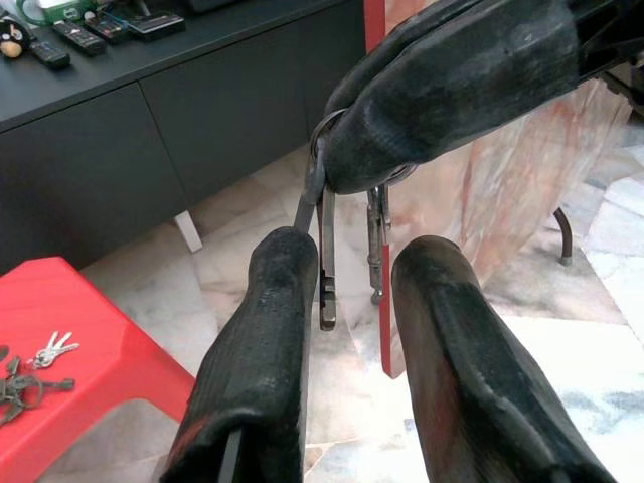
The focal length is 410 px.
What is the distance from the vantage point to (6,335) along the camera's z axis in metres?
0.555

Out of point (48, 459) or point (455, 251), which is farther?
point (48, 459)

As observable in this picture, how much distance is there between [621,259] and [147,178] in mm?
1181

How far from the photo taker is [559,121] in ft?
2.159

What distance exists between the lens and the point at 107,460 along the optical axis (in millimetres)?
855

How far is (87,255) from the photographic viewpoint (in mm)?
878

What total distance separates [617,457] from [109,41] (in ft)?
4.138

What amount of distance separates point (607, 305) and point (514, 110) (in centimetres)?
110.2

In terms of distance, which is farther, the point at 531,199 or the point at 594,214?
the point at 594,214

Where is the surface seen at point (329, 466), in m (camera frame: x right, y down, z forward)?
(0.007, 0.439, 0.803)

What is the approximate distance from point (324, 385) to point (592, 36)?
91.2 centimetres

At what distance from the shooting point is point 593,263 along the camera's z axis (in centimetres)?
106.0

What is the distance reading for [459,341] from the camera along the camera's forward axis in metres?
0.063

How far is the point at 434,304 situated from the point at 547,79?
2.03 inches

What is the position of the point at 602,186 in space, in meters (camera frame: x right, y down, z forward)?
(0.847, -0.172, 1.251)

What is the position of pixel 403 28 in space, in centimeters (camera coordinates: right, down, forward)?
(1.9, -5.3, 10.1)

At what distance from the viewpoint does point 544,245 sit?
1111 millimetres

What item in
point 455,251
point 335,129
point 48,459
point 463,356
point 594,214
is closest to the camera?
point 463,356

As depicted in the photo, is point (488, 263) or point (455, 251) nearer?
point (455, 251)

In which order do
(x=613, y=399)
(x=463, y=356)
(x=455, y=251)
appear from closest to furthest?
(x=463, y=356), (x=455, y=251), (x=613, y=399)

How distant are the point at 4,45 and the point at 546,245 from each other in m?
1.304

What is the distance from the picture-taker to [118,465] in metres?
0.846

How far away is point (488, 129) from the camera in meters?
0.094
